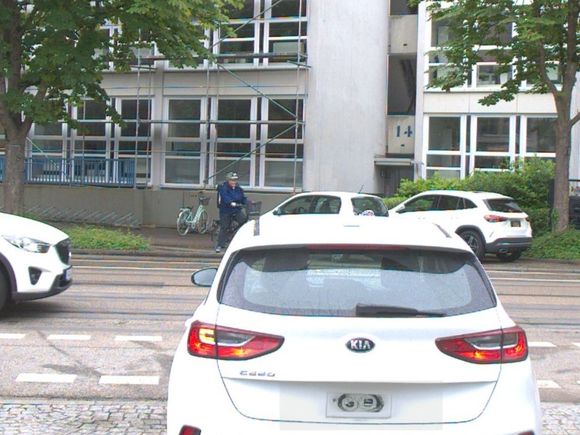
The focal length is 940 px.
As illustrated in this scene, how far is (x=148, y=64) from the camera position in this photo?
103 feet

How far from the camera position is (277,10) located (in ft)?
117

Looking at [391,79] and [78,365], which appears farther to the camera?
[391,79]

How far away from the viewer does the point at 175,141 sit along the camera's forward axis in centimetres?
3156

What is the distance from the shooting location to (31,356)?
8959 millimetres

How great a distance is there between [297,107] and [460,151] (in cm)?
632

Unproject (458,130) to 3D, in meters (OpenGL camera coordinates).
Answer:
(7.05, 3.50, -39.51)

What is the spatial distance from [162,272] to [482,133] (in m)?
26.2

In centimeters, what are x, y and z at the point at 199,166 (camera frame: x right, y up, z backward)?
(-305, 162, -3156)

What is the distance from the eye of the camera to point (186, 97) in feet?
103

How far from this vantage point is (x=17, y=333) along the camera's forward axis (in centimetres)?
999

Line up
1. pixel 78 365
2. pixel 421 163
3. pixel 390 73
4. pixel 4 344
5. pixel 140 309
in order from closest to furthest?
pixel 78 365, pixel 4 344, pixel 140 309, pixel 421 163, pixel 390 73

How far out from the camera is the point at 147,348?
9.44m

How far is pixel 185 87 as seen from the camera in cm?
3126

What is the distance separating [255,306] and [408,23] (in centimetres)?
3340

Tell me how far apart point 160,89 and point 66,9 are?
9394 mm

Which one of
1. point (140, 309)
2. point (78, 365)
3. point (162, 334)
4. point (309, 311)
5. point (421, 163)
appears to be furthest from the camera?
point (421, 163)

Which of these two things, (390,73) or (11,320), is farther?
(390,73)

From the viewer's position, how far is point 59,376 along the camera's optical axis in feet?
26.8

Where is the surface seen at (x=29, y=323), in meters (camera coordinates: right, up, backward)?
(-2.91, -1.12, -10.55)

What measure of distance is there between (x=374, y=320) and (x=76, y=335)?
21.3 feet

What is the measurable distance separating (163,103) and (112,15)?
533 cm

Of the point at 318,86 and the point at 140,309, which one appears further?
the point at 318,86
